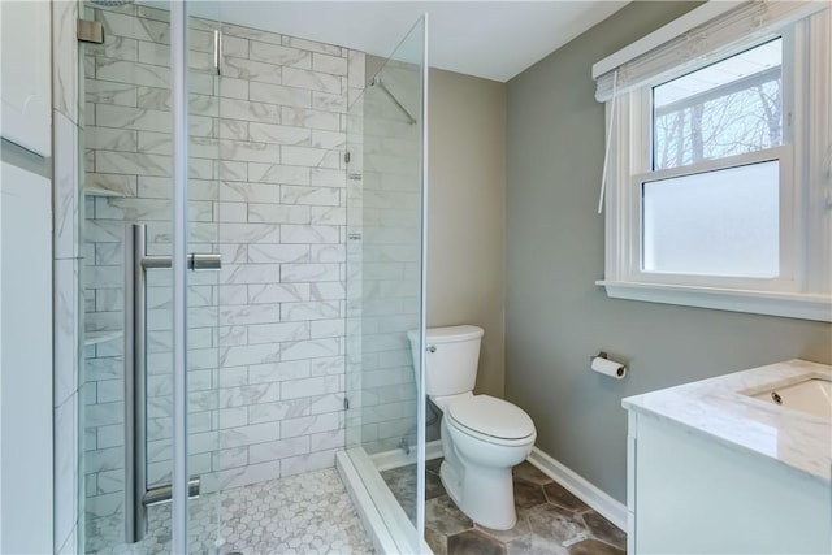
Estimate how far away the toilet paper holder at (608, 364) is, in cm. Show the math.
Opposite edges: (591, 358), (627, 372)
True span ~ 17.6 cm
Span in pixels = sqrt((627 - 591)**2 + (372 - 358)**2) = 39 px
Focal length ~ 360 px
Distance = focal length * true span / span in pixels = 360 * 17.6 / 39 = 162.5 cm
